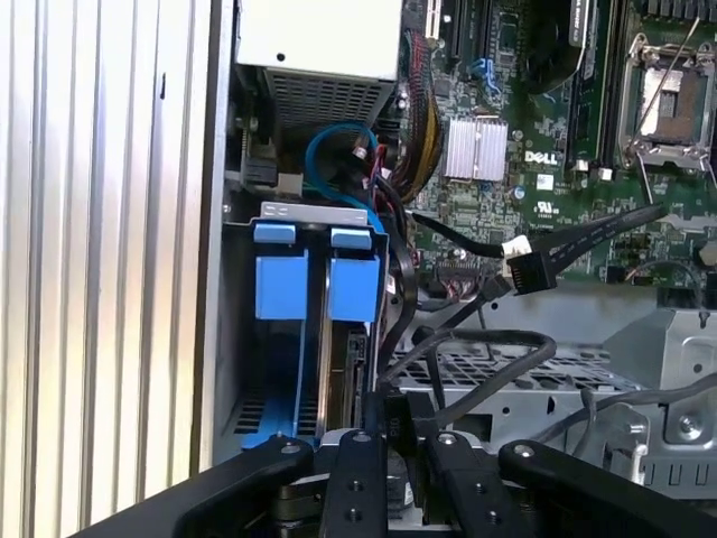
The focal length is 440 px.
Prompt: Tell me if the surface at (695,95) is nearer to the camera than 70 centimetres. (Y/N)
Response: Y

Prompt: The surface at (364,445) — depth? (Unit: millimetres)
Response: 114 millimetres.

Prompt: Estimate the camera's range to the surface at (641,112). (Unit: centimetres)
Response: Close to 33.4 centimetres.

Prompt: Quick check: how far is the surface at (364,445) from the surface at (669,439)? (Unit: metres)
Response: They're about 0.256 metres apart.

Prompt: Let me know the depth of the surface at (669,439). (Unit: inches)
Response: That's 10.7 inches.

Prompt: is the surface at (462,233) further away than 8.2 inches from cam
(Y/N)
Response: Y

